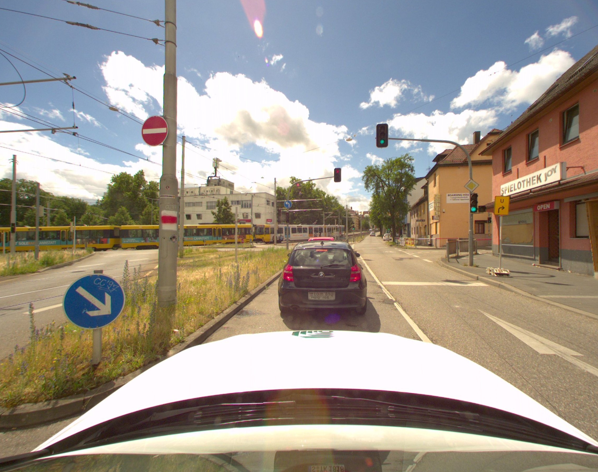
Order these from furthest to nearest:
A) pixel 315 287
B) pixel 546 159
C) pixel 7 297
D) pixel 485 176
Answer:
1. pixel 485 176
2. pixel 546 159
3. pixel 7 297
4. pixel 315 287

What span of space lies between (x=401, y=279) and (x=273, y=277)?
14.3ft

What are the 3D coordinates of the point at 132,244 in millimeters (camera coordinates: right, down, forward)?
(-22789, 1177, 35823)

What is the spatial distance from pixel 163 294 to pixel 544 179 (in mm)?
12887

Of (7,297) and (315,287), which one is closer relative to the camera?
(315,287)

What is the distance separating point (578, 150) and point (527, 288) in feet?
20.7

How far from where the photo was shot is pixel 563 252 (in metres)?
9.31

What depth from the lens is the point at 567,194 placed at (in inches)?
342

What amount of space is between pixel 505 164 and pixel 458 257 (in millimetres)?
5627

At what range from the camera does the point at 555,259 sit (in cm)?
1016

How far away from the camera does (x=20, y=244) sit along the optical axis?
3413 centimetres

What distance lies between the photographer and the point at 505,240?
1360 cm

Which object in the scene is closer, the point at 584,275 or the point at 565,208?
the point at 584,275

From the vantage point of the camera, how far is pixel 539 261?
10637mm

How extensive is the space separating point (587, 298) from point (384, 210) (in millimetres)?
32841

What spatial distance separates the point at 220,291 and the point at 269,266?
4.50 m

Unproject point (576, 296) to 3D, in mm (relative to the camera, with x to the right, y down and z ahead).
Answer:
(6398, 1371, 5616)

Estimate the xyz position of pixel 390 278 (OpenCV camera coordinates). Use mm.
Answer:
(3160, 1468, 8686)

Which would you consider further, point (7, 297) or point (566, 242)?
point (566, 242)

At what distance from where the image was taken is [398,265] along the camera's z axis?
40.4 feet

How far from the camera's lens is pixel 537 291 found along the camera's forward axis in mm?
6115

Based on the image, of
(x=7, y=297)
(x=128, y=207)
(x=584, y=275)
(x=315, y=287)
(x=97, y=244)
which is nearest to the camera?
(x=315, y=287)

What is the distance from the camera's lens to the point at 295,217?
78.1m
